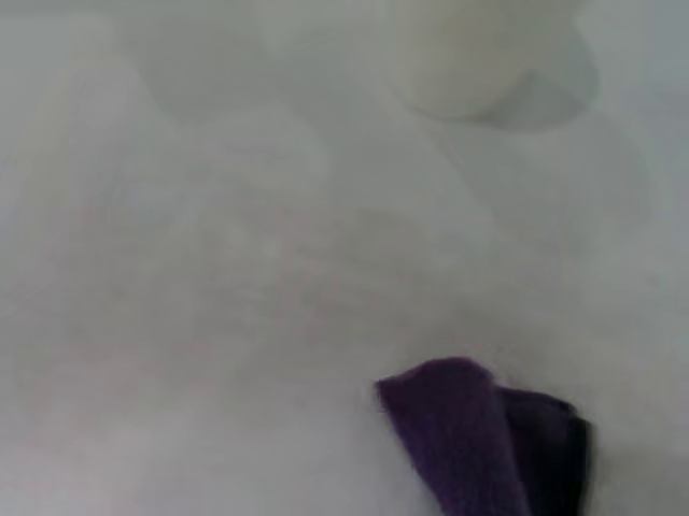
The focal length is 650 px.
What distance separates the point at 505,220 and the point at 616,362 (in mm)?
75

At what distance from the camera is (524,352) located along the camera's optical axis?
0.259 metres

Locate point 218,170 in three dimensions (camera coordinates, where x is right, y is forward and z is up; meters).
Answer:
(-0.058, 0.284, 0.039)

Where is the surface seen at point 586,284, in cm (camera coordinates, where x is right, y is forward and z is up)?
(9.7, 27.2, -1.0)

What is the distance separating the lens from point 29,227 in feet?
0.866

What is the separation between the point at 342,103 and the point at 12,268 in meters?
0.156

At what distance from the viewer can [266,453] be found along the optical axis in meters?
0.238

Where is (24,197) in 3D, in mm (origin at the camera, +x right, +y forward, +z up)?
(-133, 268, 25)

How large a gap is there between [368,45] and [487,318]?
0.479 feet

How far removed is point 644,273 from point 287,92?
17.4cm

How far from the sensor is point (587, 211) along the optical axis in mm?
286

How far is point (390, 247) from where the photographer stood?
0.914ft

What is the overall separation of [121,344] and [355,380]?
0.296 ft

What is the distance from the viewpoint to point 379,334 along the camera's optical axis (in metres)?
0.259

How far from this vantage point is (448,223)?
0.287 meters

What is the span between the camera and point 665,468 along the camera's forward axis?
9.62 inches

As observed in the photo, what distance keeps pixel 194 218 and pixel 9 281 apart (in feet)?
0.243

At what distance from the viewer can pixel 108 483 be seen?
231 mm
